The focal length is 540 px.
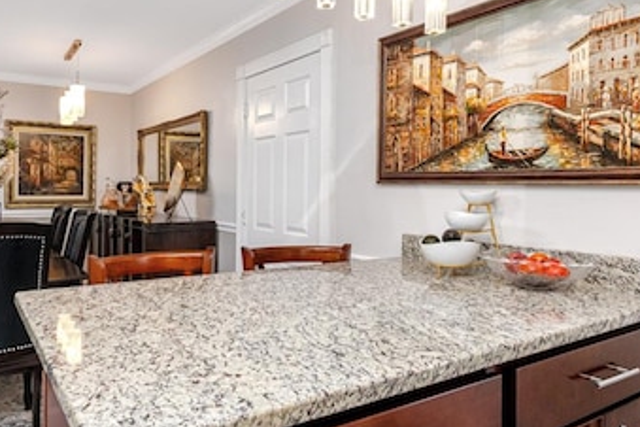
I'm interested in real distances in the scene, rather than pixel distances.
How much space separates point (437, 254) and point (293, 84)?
5.94 ft

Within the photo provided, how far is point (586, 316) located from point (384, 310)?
45cm

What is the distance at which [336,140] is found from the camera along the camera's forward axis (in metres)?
2.94

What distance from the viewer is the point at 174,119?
4.81m

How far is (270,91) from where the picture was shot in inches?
137

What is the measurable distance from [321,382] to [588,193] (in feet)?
4.75

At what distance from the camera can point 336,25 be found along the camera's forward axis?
2.97 m

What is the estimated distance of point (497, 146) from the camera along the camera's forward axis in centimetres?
214

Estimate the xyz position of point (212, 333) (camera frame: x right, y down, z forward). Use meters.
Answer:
(-0.21, 0.24, 1.02)

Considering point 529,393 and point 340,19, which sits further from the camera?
point 340,19

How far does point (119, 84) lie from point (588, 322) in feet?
18.1

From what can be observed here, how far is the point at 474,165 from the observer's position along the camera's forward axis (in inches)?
87.1

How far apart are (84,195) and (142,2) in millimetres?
2886

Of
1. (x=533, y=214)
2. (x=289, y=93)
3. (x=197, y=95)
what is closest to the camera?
(x=533, y=214)

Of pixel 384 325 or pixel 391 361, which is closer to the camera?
pixel 391 361

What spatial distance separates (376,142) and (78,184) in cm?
412

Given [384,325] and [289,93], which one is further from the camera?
[289,93]

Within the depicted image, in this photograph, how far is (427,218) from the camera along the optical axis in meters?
2.42

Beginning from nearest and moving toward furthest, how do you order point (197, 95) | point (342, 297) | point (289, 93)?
point (342, 297) < point (289, 93) < point (197, 95)

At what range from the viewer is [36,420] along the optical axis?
2.13 metres

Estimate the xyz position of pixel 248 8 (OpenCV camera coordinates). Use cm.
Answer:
(-49, -131, 358)

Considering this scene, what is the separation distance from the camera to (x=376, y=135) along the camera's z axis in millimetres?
2678

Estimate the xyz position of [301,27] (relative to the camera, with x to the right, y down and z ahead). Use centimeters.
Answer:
(-13, -107, 325)
